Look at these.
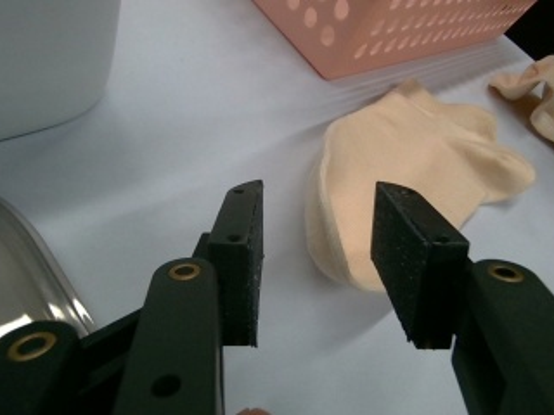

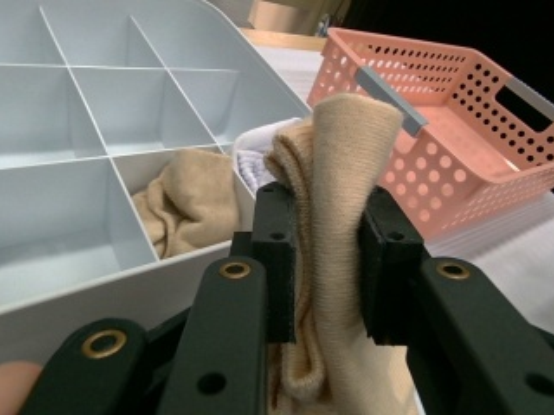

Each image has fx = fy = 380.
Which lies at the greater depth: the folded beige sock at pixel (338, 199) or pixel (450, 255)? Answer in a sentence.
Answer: Pixel (450, 255) lies farther out.
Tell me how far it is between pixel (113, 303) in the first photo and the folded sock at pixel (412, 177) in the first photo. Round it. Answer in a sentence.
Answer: It comes to 0.15 meters.
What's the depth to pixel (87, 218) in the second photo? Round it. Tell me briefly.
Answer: Depth: 0.21 meters.
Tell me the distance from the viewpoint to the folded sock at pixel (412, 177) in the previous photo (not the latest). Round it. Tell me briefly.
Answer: Roughly 0.20 meters from the viewpoint.
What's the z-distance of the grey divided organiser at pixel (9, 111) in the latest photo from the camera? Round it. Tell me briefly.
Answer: Looks like 0.22 meters.
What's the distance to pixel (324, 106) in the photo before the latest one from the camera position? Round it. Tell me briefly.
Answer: 0.20 meters from the camera.
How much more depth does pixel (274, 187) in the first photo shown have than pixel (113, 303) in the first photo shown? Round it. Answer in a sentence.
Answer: Pixel (274, 187) in the first photo shown is farther by 0.05 meters.
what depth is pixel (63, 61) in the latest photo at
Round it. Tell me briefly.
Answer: Estimated at 0.23 meters.
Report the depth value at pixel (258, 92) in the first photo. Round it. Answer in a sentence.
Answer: I'd say 0.19 meters.
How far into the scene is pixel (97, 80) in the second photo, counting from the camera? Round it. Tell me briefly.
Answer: 0.24 meters or so.
